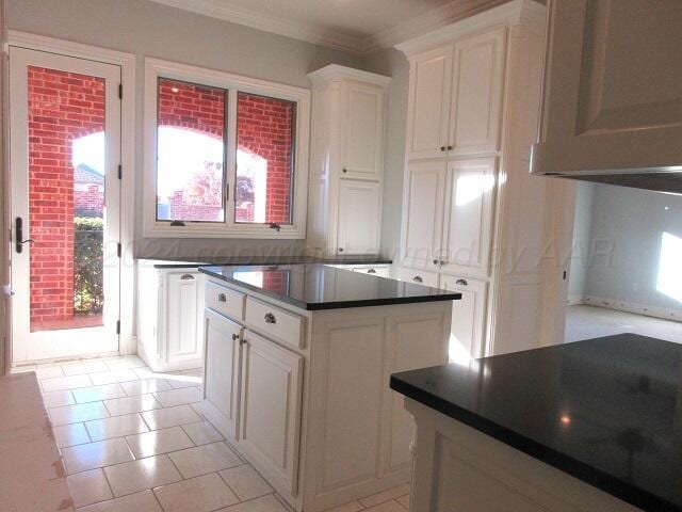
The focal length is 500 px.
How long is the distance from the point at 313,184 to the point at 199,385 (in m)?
2.16

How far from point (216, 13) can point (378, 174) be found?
6.44 feet

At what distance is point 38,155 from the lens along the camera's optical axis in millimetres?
3582

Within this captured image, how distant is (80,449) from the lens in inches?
98.0

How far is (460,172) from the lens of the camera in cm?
351

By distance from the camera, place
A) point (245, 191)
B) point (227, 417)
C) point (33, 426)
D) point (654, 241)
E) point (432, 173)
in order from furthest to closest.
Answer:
1. point (654, 241)
2. point (245, 191)
3. point (432, 173)
4. point (227, 417)
5. point (33, 426)

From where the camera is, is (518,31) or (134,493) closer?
(134,493)

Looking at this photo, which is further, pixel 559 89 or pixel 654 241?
pixel 654 241

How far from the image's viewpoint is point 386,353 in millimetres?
2105

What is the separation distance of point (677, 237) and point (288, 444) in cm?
716

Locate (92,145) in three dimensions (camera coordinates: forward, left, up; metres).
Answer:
(3.79, 1.89, 0.84)

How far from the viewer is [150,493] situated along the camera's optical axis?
2141 mm

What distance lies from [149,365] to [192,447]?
55.6 inches

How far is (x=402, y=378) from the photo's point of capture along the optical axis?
110 centimetres

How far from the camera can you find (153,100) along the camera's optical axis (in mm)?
3988

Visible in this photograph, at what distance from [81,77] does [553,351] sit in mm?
3796

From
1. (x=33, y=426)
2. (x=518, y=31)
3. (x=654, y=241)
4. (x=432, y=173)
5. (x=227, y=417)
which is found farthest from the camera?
(x=654, y=241)

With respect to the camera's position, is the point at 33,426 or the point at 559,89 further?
the point at 33,426

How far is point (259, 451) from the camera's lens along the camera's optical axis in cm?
225

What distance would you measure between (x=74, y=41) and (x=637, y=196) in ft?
24.7

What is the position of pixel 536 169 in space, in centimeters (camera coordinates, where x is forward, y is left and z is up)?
(83, -33, 15)

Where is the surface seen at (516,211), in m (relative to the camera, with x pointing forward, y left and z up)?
(3.30, -1.16, 0.29)

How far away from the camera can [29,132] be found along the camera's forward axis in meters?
3.54
